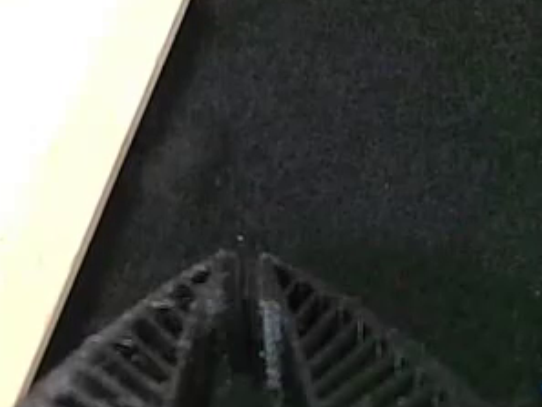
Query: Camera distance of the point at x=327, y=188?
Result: 15.4 cm
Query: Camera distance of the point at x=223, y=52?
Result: 15.4 cm
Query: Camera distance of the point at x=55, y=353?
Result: 14.6 cm
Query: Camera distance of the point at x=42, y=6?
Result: 14.9 cm
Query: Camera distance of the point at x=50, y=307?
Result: 13.9 cm
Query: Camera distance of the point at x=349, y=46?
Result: 15.7 cm
